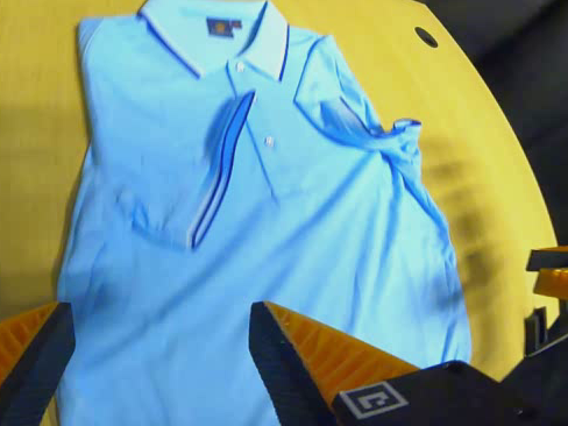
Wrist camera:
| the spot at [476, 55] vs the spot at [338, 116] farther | the spot at [476, 55] |
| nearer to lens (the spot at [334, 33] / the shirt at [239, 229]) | the shirt at [239, 229] |
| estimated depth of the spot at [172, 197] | 247 mm |
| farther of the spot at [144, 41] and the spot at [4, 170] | the spot at [144, 41] |
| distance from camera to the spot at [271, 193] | 294 mm |
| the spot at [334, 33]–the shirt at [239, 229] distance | 358 mm |
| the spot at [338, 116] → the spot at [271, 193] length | 113 mm |
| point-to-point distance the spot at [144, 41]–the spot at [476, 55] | 896 mm |
